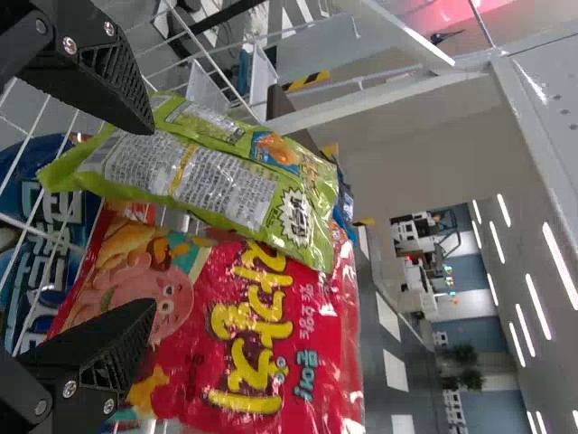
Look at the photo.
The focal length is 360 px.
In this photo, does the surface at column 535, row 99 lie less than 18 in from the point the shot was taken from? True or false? true
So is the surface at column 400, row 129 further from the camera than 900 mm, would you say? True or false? true
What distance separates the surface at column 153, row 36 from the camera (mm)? About 2013 mm.
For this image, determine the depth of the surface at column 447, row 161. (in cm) Looks like 184.0 cm.
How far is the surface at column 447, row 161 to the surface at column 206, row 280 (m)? Roughly 1.843 m.
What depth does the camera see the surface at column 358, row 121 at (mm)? Approximately 1733 mm.
